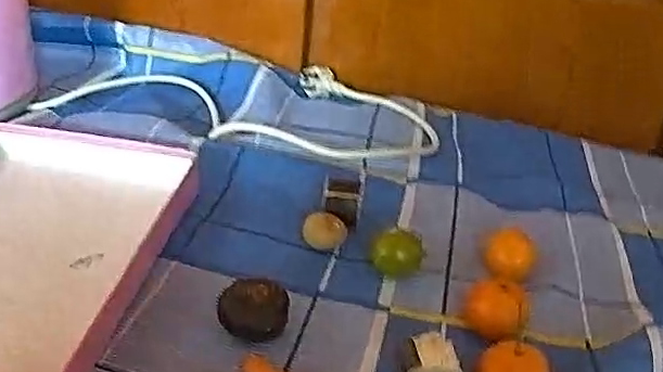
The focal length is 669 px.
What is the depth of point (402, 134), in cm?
59.2
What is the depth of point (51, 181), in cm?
44.8
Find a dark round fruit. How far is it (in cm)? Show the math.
Location: (254, 310)
Edge pixels: (216, 312), (289, 312)
Size in pixels = 289 - 216 = 73 px
Actual size ≈ 4.0 cm
Distance = focal length × actual size / size in pixels = 669 × 4.0 / 73 = 36.7 cm
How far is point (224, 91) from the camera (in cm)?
63.0
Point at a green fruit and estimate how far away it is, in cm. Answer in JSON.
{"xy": [395, 252], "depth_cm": 42.1}
